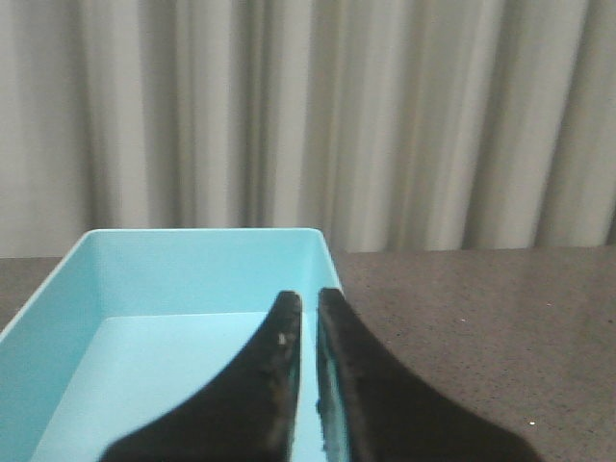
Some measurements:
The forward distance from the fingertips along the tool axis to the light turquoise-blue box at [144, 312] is 35 centimetres.
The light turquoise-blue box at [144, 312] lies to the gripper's left.
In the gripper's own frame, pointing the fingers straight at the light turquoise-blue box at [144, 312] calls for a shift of 17 centimetres to the left and 21 centimetres down.
